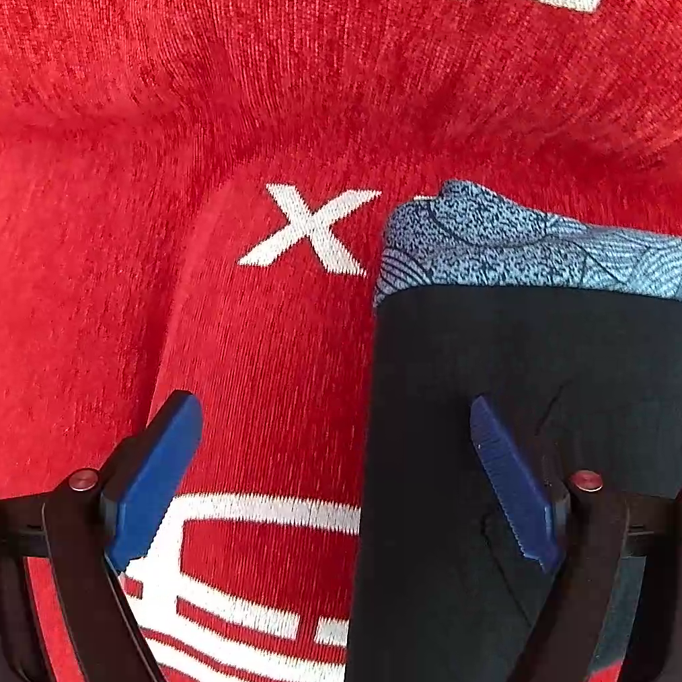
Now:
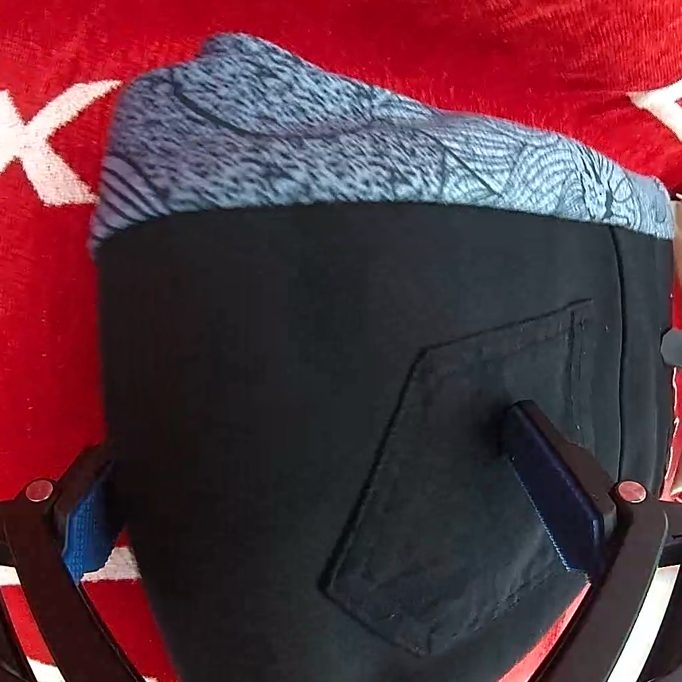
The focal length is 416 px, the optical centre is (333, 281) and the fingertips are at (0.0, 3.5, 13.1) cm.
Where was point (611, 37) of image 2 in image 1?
out of view
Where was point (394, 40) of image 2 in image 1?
[574, 165]
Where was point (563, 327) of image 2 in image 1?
out of view
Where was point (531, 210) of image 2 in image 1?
[652, 294]
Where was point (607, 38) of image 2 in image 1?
out of view
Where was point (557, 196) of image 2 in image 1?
[676, 284]
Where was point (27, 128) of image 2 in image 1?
[314, 217]
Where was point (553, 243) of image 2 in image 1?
[675, 321]
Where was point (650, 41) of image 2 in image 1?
out of view
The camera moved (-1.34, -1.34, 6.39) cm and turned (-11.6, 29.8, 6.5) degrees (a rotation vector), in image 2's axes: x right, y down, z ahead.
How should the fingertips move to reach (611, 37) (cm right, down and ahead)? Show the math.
Same point in image 1: out of view, so can't triangulate
Depth ≈ 14.2 cm
Right of the camera ≈ 13.5 cm
Down from the camera ≈ -11.9 cm
Offset = (right, down, depth) − fingertips = (13.5, -11.9, 14.2) − (0.0, 3.5, 13.1) = (13.5, -15.4, 1.1) cm
Is that point where the fingertips would close? no
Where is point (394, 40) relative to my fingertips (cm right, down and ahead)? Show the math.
Same point in image 1: (574, 165)
Lens distortion: too large to triangulate
Depth ≈ 16.4 cm
Right of the camera ≈ 2.8 cm
Down from the camera ≈ -10.9 cm
Offset = (right, down, depth) − fingertips = (2.8, -10.9, 16.4) − (0.0, 3.5, 13.1) = (2.8, -14.4, 3.3) cm
Is that point where the fingertips would close? no
